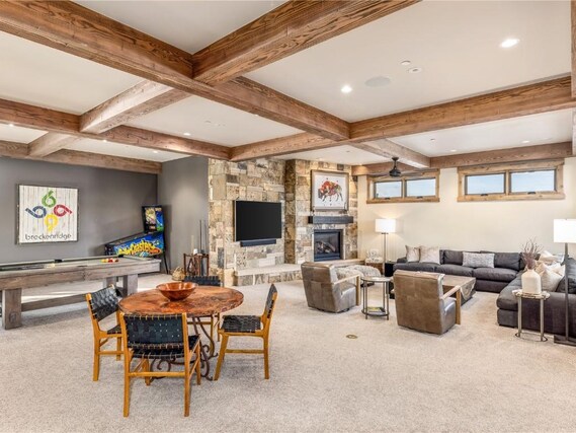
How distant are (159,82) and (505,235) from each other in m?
7.78

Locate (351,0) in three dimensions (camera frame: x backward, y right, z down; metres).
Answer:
(-2.04, 0.37, -1.27)

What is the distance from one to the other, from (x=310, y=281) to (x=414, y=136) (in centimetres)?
326

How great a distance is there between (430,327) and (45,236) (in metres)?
7.76

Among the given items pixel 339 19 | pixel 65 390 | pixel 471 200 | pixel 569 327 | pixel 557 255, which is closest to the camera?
pixel 339 19

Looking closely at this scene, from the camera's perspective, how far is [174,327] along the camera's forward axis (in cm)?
254

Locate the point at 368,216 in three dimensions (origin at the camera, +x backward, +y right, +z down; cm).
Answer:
(-992, 230, 0)

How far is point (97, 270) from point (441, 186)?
25.4 feet

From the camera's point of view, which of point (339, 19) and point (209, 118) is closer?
point (339, 19)

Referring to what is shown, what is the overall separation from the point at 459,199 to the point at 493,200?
71 cm

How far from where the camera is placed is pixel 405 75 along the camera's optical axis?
3589mm

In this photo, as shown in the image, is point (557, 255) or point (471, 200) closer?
point (557, 255)

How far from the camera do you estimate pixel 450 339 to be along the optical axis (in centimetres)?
424

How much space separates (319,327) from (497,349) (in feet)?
6.71

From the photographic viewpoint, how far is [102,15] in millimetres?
2480

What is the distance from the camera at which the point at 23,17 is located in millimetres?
2136

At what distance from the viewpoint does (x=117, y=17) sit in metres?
2.51

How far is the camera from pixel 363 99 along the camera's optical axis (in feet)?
14.3

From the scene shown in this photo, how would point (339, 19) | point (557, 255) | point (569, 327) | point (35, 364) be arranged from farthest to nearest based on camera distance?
point (557, 255) → point (569, 327) → point (35, 364) → point (339, 19)

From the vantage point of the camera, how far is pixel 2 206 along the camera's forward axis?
6.83 meters

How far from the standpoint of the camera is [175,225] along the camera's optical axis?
8.57m

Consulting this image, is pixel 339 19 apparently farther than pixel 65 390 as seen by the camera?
No

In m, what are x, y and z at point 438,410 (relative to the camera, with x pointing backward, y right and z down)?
(-2.69, 1.15, 1.48)
